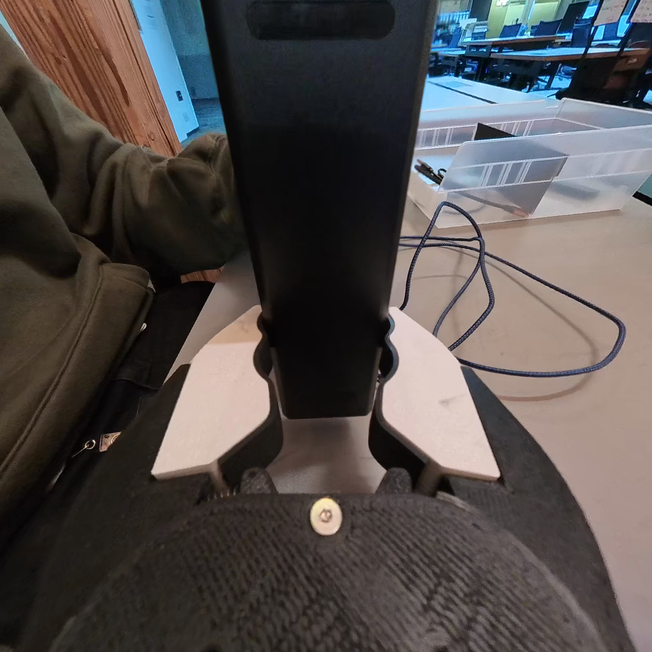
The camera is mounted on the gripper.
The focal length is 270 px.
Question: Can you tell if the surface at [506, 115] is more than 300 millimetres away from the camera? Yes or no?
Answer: yes

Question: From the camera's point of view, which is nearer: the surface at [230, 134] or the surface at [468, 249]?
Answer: the surface at [230, 134]

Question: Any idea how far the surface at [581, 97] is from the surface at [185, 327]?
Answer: roughly 3757 millimetres

